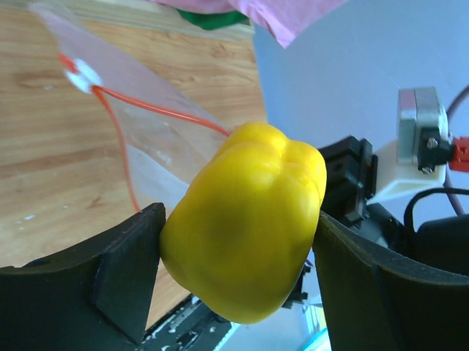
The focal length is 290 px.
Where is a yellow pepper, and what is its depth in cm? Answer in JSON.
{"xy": [238, 235], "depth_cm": 11.7}
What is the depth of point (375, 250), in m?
0.092
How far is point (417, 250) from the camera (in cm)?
21.9
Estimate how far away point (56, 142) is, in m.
0.338
